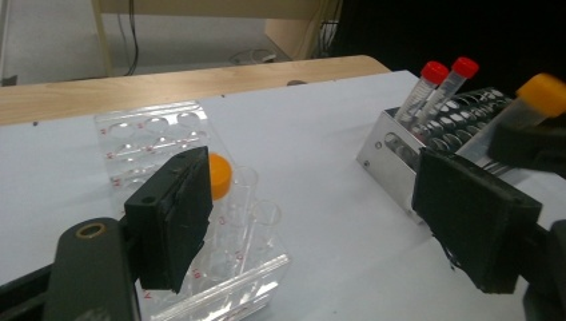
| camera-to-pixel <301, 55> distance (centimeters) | 192.6 |
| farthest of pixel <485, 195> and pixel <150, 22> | pixel <150, 22> |
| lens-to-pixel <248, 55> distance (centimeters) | 199.8 |
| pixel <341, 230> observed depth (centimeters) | 27.4 |
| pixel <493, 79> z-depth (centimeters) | 92.9 |
